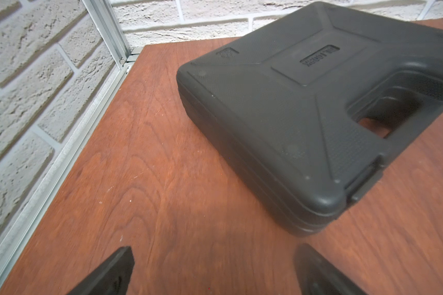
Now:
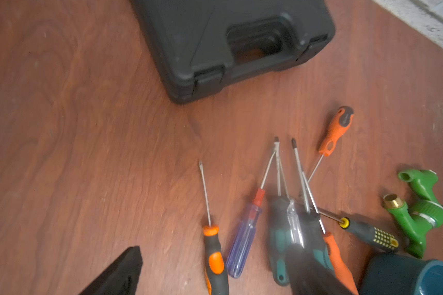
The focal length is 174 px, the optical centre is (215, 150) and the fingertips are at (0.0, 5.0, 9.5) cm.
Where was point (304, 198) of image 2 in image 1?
out of view
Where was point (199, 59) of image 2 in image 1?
[341, 164]
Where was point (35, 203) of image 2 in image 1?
out of view
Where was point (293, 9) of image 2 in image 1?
[412, 52]
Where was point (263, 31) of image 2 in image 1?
[378, 94]
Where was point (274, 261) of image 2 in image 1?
out of view
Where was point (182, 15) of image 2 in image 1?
[282, 120]
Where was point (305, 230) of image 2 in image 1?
out of view
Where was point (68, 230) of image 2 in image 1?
out of view
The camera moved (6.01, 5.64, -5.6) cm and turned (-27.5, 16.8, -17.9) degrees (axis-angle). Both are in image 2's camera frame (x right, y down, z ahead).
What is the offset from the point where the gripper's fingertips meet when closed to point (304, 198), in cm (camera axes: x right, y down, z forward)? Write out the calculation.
Match in image 1: out of view, so can't triangulate
Estimated depth ≈ 25.2 cm
Right of the camera ≈ 12.9 cm
Down from the camera ≈ 6.5 cm
Offset = (right, down, depth) - fingertips = (12.9, 6.5, 25.2) - (0.0, 5.0, 9.5) = (12.9, 1.5, 15.7) cm
Between the fingers? no
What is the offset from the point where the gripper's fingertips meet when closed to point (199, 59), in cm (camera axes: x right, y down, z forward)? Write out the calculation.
Match in image 1: (341, 164)
Lens distortion: small
Corrected for the turn = (341, 164) rotated by (27.5, -16.8, 17.9) degrees = (281, 110)
Disparity in x = 281 - 199 = 82 px
Pixels from centre = 281 - 215 = 66 px
Depth = (focal length × move right - pixels from centre × move ahead) / disparity = (174 × 6.01 - 66 × (-5.6)) / 82 = (1045.74 - (-369.6)) / 82 = 1415.34 / 82 = 17.3 cm
Right of the camera ≈ -1.6 cm
Down from the camera ≈ -8.5 cm
Offset = (right, down, depth) - fingertips = (-1.6, -8.5, 17.3) - (0.0, 5.0, 9.5) = (-1.6, -13.5, 7.8) cm
Between the fingers? no
